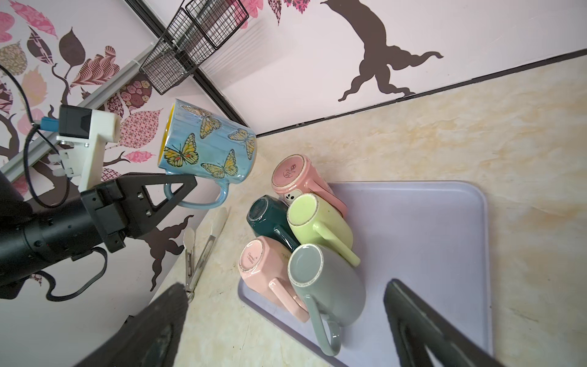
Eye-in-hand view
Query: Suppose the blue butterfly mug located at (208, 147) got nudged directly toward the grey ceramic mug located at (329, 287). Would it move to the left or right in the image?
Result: right
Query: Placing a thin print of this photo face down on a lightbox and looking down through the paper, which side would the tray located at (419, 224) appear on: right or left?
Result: left
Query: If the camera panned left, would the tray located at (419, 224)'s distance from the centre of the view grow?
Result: yes
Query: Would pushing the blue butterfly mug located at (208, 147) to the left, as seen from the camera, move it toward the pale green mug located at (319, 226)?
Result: no
